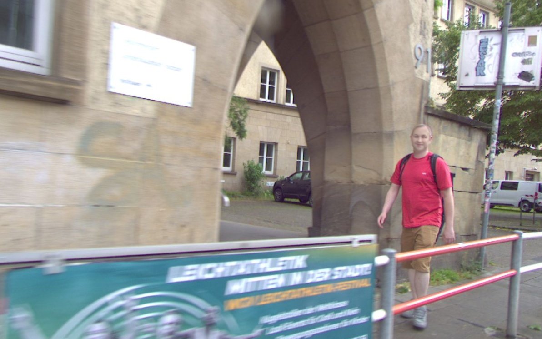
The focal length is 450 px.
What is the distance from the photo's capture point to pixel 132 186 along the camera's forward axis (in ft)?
10.2

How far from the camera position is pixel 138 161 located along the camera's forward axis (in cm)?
312

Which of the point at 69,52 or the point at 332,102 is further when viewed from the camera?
the point at 332,102

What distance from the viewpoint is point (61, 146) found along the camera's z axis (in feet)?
9.04

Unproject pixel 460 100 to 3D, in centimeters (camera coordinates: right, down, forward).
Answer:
(796, -279, 1965)

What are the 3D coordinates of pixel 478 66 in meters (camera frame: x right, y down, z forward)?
(3.26, -1.56, 7.41)

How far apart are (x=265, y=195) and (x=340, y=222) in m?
17.1

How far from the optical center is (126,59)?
3.07 meters

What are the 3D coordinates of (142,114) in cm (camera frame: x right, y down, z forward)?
(-91, -37, 314)

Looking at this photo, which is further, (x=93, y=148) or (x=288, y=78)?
(x=288, y=78)

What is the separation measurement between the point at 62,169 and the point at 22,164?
0.76 feet

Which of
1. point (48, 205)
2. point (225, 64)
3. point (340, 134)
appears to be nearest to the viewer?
point (48, 205)

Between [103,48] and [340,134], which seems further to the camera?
[340,134]

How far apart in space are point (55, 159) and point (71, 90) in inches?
16.6

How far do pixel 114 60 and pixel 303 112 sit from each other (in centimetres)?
406

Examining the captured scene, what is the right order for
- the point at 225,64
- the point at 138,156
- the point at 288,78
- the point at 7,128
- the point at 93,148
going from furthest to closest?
1. the point at 288,78
2. the point at 225,64
3. the point at 138,156
4. the point at 93,148
5. the point at 7,128

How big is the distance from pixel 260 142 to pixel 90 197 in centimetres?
2143

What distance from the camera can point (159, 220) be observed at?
325cm

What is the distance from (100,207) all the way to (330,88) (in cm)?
392

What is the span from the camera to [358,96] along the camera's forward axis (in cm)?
565

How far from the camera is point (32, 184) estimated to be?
2640 mm

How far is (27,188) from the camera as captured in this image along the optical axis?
261cm

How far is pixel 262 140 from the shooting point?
2478 centimetres
